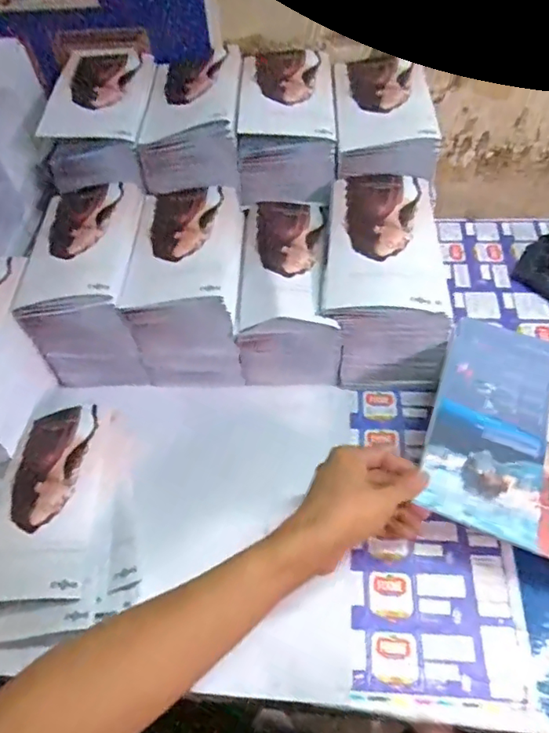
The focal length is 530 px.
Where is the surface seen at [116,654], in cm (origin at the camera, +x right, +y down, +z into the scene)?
(-9.8, 17.9, 33.0)

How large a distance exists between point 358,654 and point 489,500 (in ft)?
0.542

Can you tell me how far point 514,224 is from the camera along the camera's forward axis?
2.402 feet

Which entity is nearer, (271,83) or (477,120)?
(271,83)

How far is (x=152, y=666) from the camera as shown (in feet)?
1.114

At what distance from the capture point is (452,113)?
70.2 centimetres

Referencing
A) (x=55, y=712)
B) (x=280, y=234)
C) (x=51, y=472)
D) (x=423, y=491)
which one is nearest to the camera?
(x=55, y=712)

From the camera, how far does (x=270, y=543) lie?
0.365m

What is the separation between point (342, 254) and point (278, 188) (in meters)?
0.131

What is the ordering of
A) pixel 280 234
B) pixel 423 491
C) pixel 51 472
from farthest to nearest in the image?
pixel 280 234 → pixel 51 472 → pixel 423 491

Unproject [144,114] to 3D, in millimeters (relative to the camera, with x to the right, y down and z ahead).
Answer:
(-143, -278, 584)

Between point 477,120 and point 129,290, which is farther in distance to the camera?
point 477,120

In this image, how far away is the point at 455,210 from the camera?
0.885 meters

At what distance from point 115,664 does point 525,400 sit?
40.1 cm

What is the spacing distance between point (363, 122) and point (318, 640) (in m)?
0.512

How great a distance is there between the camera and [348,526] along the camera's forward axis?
37.9 centimetres

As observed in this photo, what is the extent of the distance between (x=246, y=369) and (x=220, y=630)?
283mm

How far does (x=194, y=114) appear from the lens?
56.0 cm

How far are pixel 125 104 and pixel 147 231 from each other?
0.507 feet

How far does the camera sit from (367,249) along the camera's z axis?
0.522 m

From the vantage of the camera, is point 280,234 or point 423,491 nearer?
point 423,491

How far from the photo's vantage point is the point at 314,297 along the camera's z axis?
515 mm

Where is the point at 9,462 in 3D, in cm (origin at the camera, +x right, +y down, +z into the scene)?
(-25.5, 9.2, 50.9)
